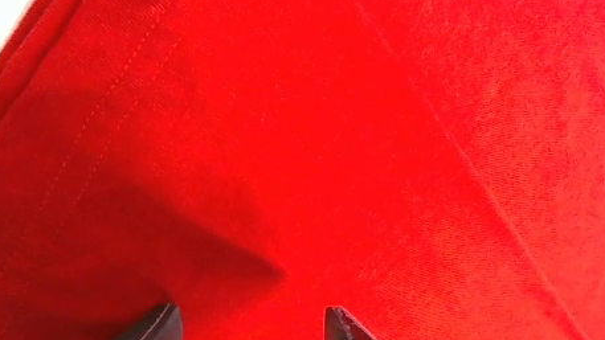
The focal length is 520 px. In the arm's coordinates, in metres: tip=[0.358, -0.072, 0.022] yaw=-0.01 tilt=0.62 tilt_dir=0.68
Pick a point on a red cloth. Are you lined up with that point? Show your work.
Red cloth: at (412, 119)
Spot straight below the gripper: (229, 291)
Offset right in the picture ≈ 0.067 m
Offset up in the picture ≈ 0.046 m
Picture right, in the arm's axes = (cos(yaw), sin(yaw)) = (cos(-0.01), sin(-0.01)) = (1.000, -0.010)
Picture up, in the arm's axes = (-sin(yaw), cos(yaw)) = (0.010, 1.000)
Move = offset right × picture right + offset up × picture up = 0.067 × (1.000, -0.010) + 0.046 × (0.010, 1.000) = (0.067, 0.045) m
New position = tip + move = (0.358, -0.072) + (0.067, 0.045) = (0.425, -0.027) m
Distance to move = √(0.067² + 0.045²) = 0.081 m
Lined up (within 0.02 m)? 0.081 ≥ 0.02, so no
